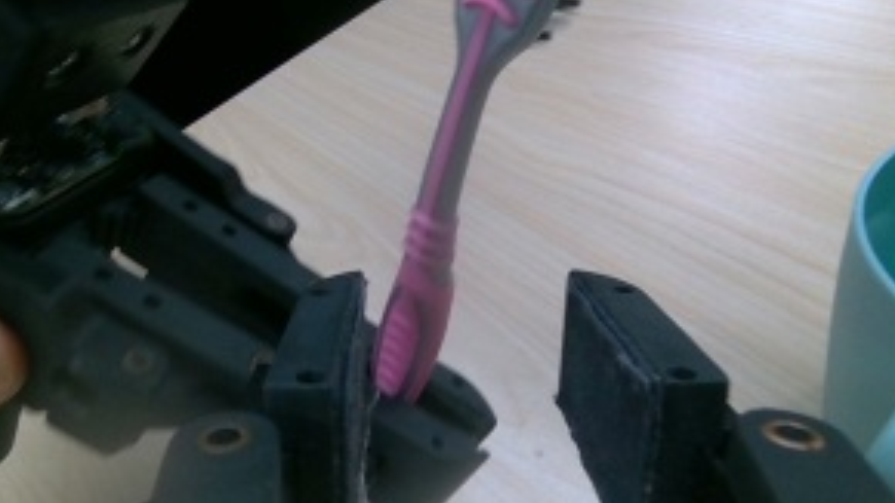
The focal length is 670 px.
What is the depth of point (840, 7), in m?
0.389
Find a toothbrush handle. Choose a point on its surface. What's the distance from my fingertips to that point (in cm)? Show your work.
Where the fingertips would meet: at (458, 338), depth ≈ 11.2 cm
Toothbrush handle: at (415, 325), depth ≈ 12.3 cm
Forward = object depth − fingertip depth = 12.3 − 11.2 = 1.1 cm
Right of the fingertips ≈ -0.7 cm
Down from the fingertips ≈ -0.1 cm
Straight-line distance = √(forward² + right² + down²) = √(1.1² + (-0.7)² + (-0.1)²) = 1.3 cm
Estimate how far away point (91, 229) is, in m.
0.142
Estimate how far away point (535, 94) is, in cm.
41.5
